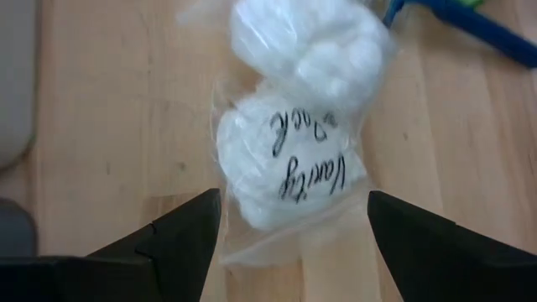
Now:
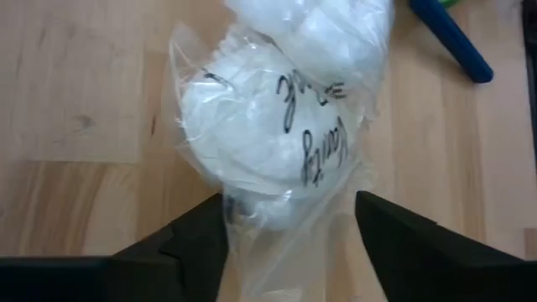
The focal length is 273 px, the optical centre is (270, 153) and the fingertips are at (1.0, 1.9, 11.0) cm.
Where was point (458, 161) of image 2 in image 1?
[516, 155]
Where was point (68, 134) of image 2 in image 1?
[172, 177]
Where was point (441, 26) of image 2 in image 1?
[475, 26]
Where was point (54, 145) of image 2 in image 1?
[164, 185]
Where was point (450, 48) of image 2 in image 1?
[491, 41]
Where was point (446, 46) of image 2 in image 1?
[486, 40]
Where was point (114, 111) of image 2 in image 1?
[199, 157]
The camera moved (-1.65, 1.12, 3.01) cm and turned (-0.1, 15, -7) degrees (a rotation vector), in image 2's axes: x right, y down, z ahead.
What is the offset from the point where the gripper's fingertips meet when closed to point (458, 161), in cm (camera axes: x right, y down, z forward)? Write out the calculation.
Match in image 1: (516, 155)
Lens distortion: small
Without the rotation = (516, 155) rotated by (0.1, -15, 7) degrees = (408, 175)
Disparity in x = 408 − 458 = -50 px
Pixels from centre = 408 − 270 = 138 px
Depth = (focal length × move right − pixels from centre × move ahead) ÷ disparity = (273 × (-1.65) − 138 × 3.01) ÷ (-50) = (-450.45 − 415.38) ÷ (-50) = -865.83 ÷ (-50) = 17.3 cm
Right of the camera ≈ 12.1 cm
Down from the camera ≈ 0.5 cm
Offset = (right, down, depth) − fingertips = (12.1, 0.5, 17.3) − (1.0, 1.9, 11.0) = (11.1, -1.4, 6.3) cm
Between the fingers? no
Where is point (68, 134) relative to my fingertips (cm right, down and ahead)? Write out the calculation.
Match in image 1: (172, 177)
Lens distortion: small
Without the rotation = (172, 177) rotated by (0.1, -15, 7) degrees = (78, 161)
Disparity in y = 161 − 134 = 27 px
Pixels from centre = 161 − 153 = 8 px
Depth = (focal length × move down − pixels from centre × move ahead) ÷ disparity = (273 × 1.12 − 8 × 3.01) ÷ 27 = (305.76 − 24.08) ÷ 27 = 281.68 ÷ 27 = 10.4 cm
Right of the camera = (x − centre x) × depth ÷ focal length = (68 − 270) × 10.4 ÷ 273 = -7.7 cm
Down from the camera = (y − centre y) × depth ÷ focal length = (134 − 153) × 10.4 ÷ 273 = -0.7 cm
Offset = (right, down, depth) − fingertips = (-7.7, -0.7, 10.4) − (1.0, 1.9, 11.0) = (-8.7, -2.6, -0.6) cm
Between the fingers? no
